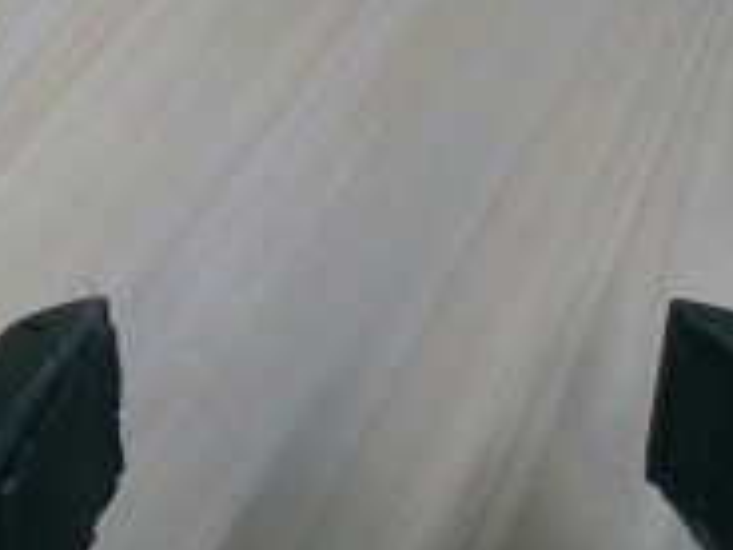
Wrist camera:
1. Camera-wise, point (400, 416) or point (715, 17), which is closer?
Point (400, 416).
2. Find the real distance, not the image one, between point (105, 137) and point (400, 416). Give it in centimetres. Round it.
8 cm.
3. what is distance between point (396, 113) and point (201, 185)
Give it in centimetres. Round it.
4 cm.
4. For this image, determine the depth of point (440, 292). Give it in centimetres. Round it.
14 cm.
